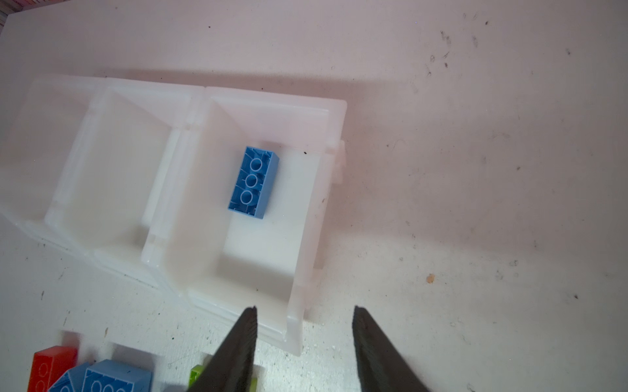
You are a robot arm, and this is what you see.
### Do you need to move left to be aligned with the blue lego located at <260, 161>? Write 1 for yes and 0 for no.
1

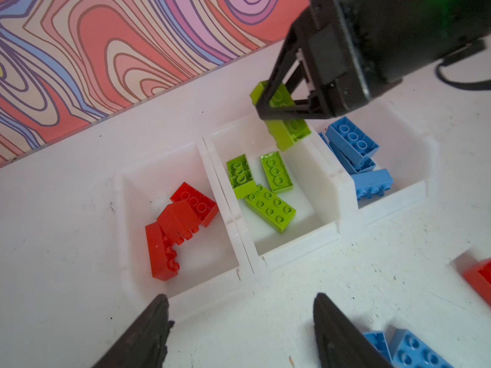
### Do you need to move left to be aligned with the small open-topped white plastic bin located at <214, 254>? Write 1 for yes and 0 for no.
1

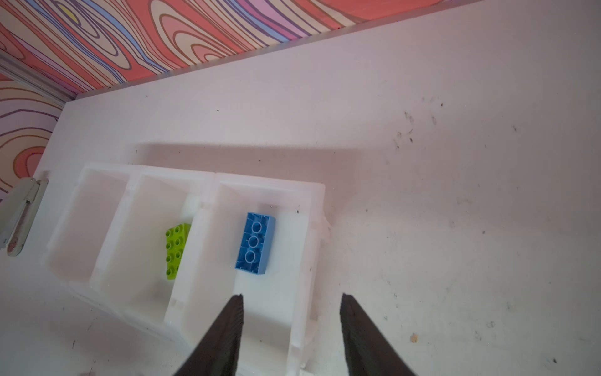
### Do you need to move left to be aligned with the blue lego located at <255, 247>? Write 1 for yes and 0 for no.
1

